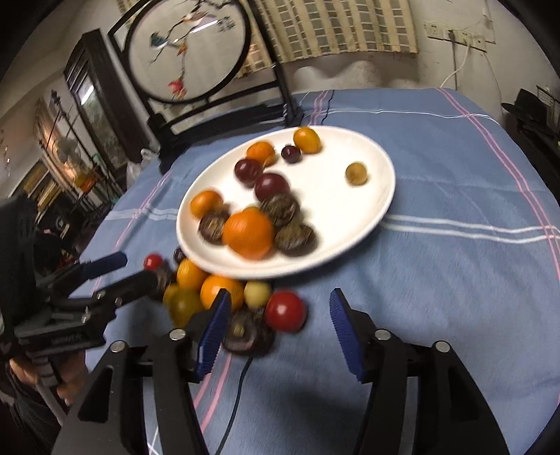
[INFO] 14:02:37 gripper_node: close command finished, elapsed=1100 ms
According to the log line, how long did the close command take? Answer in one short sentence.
The close command took 1100 ms.
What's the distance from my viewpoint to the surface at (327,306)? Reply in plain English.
The camera is separated from the surface at (327,306) by 6.2 inches.
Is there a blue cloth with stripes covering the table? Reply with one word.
Yes
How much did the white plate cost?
The photo doesn't show what the plate cost, so I can't tell.
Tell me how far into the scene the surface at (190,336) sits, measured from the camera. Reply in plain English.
The estimated depth of the surface at (190,336) from the camera is 3.0 inches.
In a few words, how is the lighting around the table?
Bright enough to see clearly
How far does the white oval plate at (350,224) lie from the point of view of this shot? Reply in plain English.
From the viewpoint of this photo, the white oval plate at (350,224) is 7.7 inches away.
